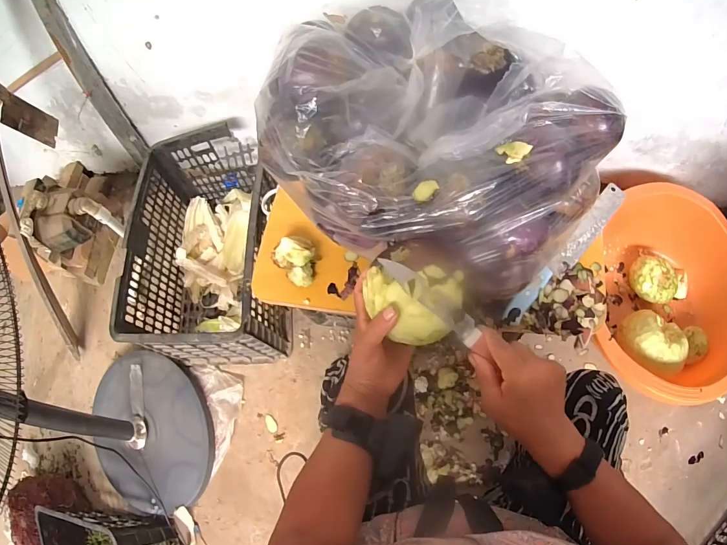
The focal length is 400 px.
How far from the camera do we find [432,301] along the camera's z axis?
0.373 m

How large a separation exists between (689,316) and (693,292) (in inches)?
2.53

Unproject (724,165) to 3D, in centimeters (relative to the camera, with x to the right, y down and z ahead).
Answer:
(92.1, -29.2, 69.1)

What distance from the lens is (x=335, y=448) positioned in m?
0.365

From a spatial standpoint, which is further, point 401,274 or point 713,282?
point 713,282

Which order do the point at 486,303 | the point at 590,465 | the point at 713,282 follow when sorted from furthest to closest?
the point at 713,282
the point at 486,303
the point at 590,465

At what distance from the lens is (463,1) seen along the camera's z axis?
38.6 centimetres

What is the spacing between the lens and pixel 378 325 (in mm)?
390

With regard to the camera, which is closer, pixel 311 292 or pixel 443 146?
pixel 443 146

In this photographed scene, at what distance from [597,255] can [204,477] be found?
0.931m

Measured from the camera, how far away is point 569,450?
29.5 centimetres

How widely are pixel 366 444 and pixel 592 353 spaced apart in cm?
67.9

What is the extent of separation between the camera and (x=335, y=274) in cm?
64.6

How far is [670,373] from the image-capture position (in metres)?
0.638

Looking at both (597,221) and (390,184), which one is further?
(597,221)

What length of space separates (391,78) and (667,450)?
0.964 m

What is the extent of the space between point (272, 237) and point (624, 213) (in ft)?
2.652

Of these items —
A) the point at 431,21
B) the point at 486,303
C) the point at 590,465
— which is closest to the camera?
the point at 590,465

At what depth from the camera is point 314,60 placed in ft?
1.365

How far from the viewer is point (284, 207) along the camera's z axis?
700 millimetres

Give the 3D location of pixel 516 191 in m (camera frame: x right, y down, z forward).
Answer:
(0.159, -0.086, 0.391)

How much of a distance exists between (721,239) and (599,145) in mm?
632

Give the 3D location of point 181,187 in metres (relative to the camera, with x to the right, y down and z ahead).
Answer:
(-0.503, -0.221, 0.985)
